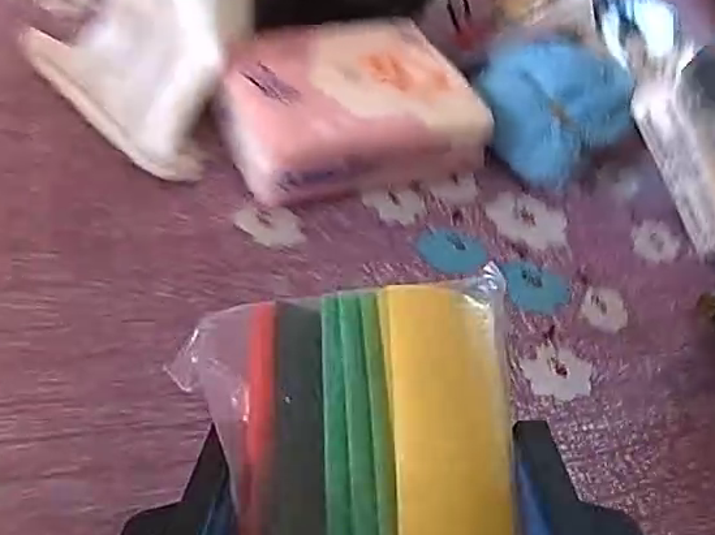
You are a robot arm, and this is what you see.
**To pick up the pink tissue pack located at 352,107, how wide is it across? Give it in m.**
0.077 m

